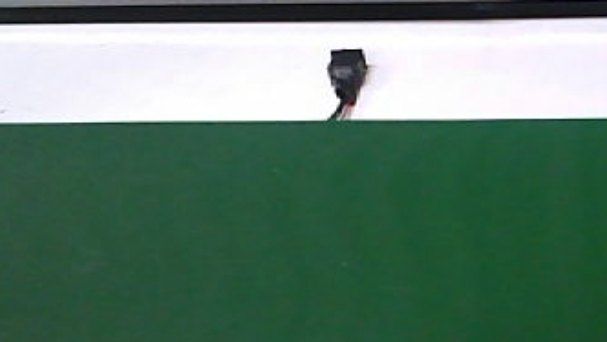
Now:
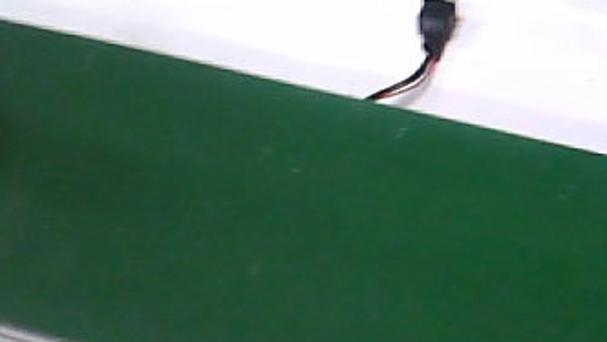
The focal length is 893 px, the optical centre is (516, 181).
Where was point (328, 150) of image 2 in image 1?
[240, 166]
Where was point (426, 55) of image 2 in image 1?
[341, 100]
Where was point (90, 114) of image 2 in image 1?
[7, 180]
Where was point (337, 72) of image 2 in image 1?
hidden
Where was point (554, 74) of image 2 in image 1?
[466, 91]
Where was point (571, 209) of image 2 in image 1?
[481, 168]
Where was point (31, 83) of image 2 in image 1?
out of view
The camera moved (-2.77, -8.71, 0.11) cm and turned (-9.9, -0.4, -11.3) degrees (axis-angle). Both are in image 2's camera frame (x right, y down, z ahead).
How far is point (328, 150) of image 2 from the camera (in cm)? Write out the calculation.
In image 1: (240, 166)
Lens distortion: small
Without the rotation = (240, 166) rotated by (9.9, 0.4, 11.3) degrees = (264, -44)
Shift in y = -44 - 150 = -194 px
Pixels from centre = -44 - 181 = -225 px
Depth = (focal length · move down - pixels from centre · move ahead) / shift = (893 · (-8.71) - (-225) · 0.11) / (-194) = (-7778.03 - (-24.75)) / (-194) = -7753.28 / (-194) = 40.0 cm
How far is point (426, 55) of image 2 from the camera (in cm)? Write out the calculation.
In image 1: (341, 100)
Lens distortion: small
Without the rotation = (341, 100) rotated by (9.9, 0.4, 11.3) degrees = (377, -92)
Shift in y = -92 - 55 = -147 px
Pixels from centre = -92 - 181 = -273 px
Depth = (focal length · move down - pixels from centre · move ahead) / shift = (893 · (-8.71) - (-273) · 0.11) / (-147) = (-7778.03 - (-30.03)) / (-147) = -7748 / (-147) = 52.7 cm
